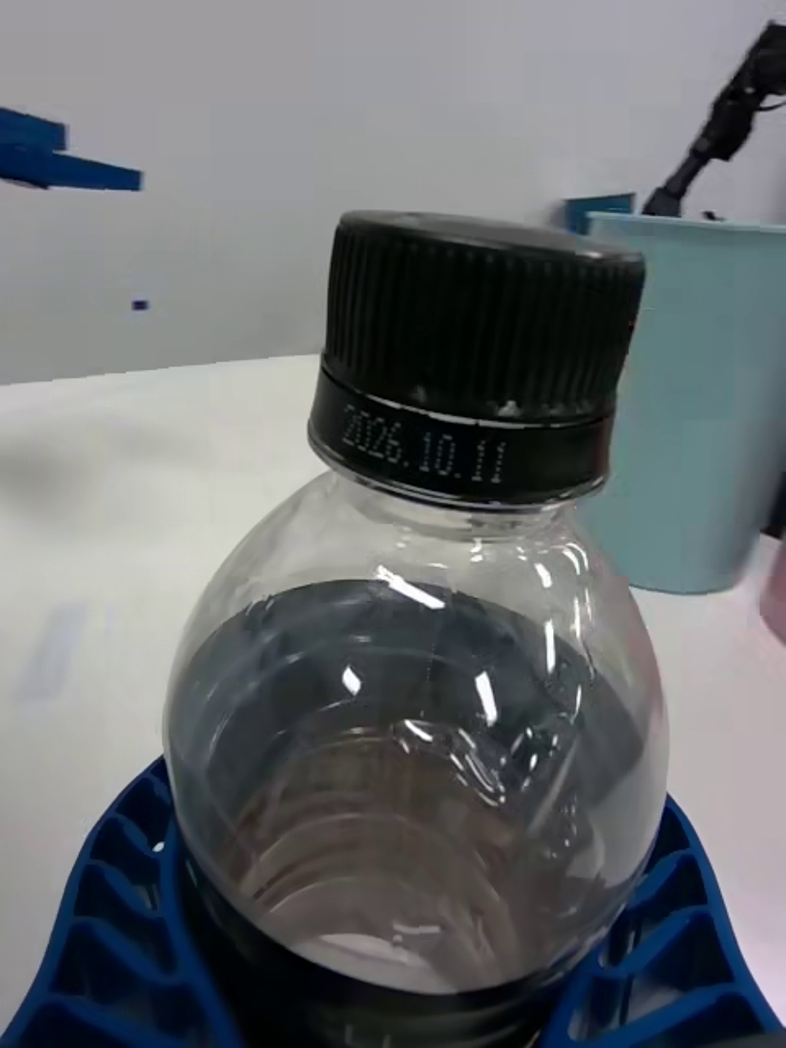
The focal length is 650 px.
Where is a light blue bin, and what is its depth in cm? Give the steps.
Position in the image: (700, 434)
Opposite edges: (681, 592), (691, 223)
Size in pixels = sqrt((691 - 681)^2 + (592 - 223)^2) = 369 px
True size ≈ 22.2 cm
Depth = focal length * true size / size in pixels = 650 * 22.2 / 369 = 39.1 cm
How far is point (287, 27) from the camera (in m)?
1.250
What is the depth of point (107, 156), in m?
1.155
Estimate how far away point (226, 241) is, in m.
1.346
